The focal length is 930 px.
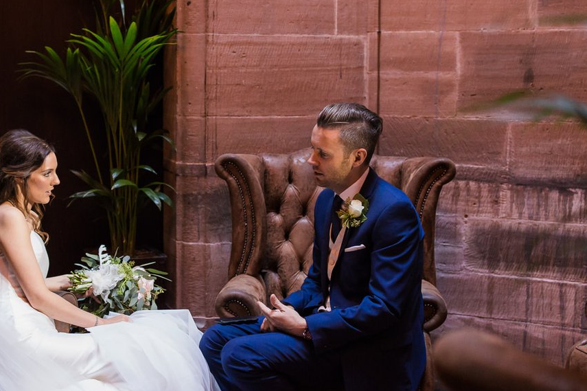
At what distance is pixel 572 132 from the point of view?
4.86m

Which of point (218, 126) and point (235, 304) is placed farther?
point (218, 126)

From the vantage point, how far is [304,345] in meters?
3.59

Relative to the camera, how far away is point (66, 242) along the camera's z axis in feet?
17.2

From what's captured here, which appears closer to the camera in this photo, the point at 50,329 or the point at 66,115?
the point at 50,329

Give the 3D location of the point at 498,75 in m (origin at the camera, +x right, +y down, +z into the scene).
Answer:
(1.07, -0.63, 4.96)

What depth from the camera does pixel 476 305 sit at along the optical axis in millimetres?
5085

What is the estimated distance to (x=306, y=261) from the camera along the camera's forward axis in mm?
4429

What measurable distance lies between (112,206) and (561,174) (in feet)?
7.76

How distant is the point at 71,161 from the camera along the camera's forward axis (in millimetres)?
5165

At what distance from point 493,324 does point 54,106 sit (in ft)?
8.75

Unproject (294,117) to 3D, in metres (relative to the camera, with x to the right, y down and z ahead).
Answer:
(0.00, -0.42, 5.06)

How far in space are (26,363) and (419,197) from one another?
6.49ft

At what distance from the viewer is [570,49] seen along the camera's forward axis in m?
4.84

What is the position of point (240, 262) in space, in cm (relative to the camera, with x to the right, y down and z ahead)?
(-25, 31, 436)

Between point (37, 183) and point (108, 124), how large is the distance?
1.49m

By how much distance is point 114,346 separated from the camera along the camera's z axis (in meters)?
3.32

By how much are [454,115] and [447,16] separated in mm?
525

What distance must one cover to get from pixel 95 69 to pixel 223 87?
0.68m

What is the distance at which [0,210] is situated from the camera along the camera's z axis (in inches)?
133

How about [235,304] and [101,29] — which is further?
[101,29]
